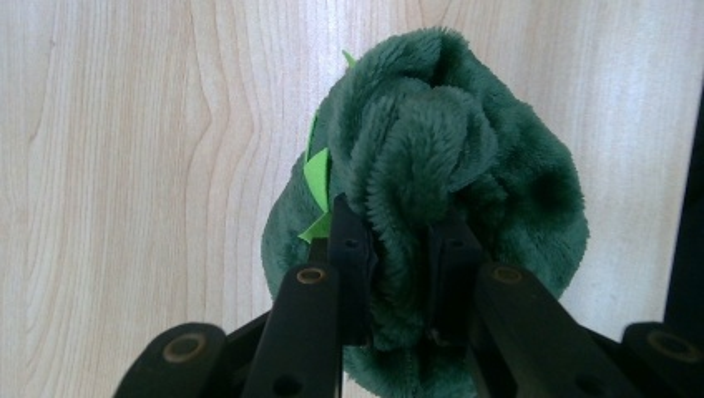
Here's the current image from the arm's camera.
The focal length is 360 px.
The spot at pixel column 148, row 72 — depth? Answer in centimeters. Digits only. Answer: 19.9
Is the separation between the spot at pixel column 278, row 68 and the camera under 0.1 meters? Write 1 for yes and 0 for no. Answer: 0
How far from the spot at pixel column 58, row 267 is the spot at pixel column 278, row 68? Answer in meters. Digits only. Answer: 0.177
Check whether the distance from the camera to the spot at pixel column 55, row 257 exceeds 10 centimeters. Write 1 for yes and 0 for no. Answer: 1
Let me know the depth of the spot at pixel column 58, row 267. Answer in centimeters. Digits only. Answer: 21.4
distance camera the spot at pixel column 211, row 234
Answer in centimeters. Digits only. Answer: 20.4
